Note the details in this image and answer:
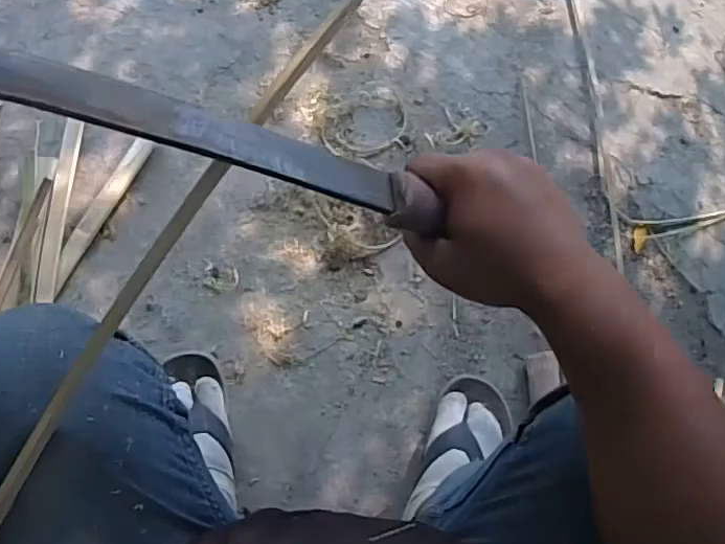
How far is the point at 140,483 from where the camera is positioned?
361mm

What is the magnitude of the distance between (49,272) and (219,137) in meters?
0.534

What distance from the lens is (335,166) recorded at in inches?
13.82

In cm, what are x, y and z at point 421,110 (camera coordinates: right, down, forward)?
(9.2, -23.9, 94.0)

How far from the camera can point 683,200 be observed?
96.0 cm

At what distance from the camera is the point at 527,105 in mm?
960

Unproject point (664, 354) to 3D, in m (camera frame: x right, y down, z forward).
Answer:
(0.169, 0.043, 0.327)

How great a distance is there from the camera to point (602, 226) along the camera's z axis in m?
0.929

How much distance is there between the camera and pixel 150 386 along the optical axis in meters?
0.397

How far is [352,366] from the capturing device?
0.798 metres

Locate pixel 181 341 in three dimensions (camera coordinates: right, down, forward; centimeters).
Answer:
(-22.0, 8.5, 76.3)

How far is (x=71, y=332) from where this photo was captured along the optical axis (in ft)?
1.200

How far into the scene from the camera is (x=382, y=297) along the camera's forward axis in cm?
84.0

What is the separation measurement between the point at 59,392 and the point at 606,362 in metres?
0.300
